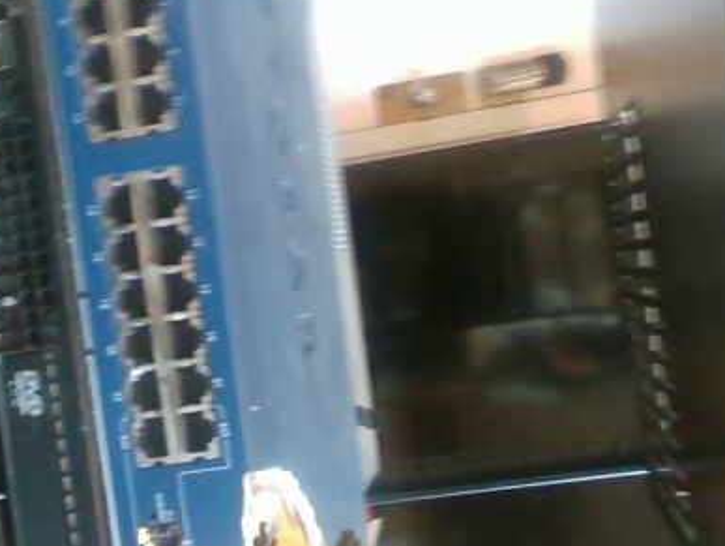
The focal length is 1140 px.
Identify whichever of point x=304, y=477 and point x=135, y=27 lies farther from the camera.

Point x=304, y=477.

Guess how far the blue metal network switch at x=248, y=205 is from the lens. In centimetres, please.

Approximately 38.5 centimetres.

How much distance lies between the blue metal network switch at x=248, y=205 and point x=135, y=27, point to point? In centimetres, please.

Approximately 7.2 centimetres.

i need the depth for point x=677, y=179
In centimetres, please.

Approximately 45.7 centimetres.

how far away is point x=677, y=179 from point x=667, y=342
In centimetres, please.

Approximately 11.0 centimetres.

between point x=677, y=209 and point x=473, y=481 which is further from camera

Point x=473, y=481.

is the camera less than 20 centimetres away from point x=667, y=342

No.

